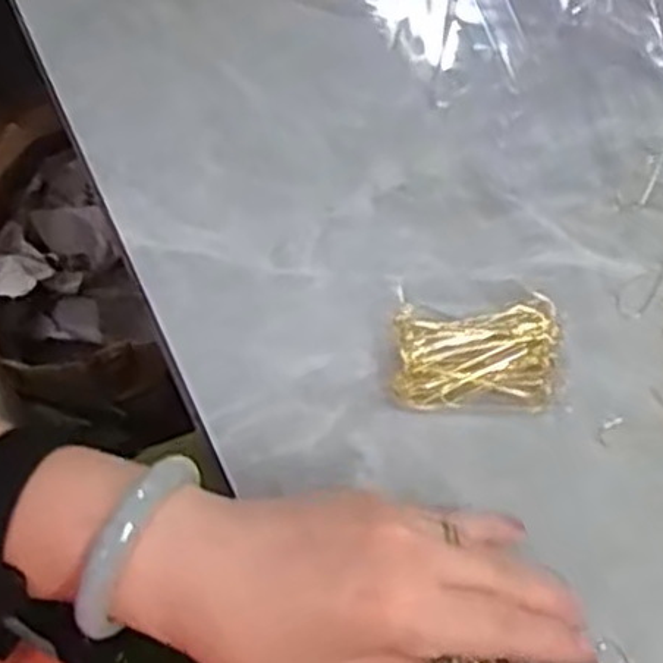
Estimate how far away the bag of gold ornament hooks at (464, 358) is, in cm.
41.7
